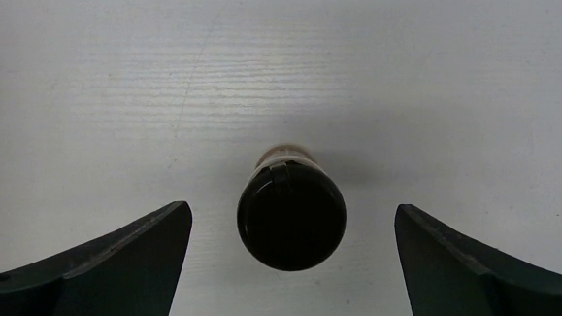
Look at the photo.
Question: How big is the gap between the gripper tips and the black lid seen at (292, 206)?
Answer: approx. 1.9 cm

